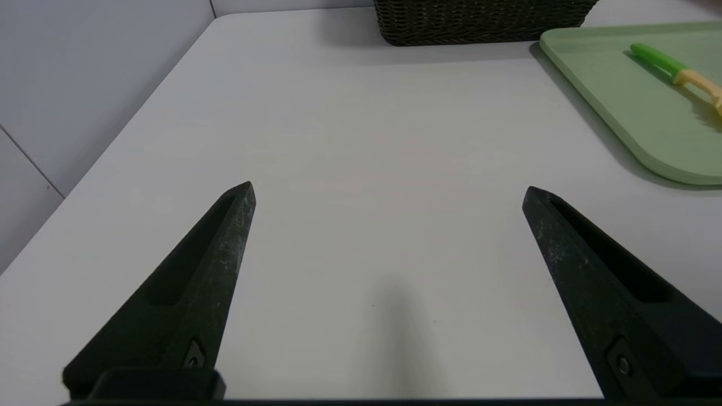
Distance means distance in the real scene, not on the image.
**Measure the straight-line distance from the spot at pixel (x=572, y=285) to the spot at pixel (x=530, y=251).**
126 mm

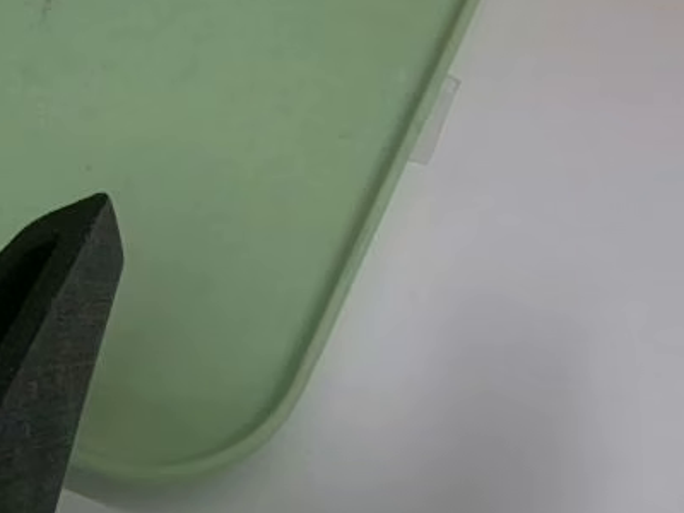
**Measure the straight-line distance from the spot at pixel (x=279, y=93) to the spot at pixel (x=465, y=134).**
51 mm

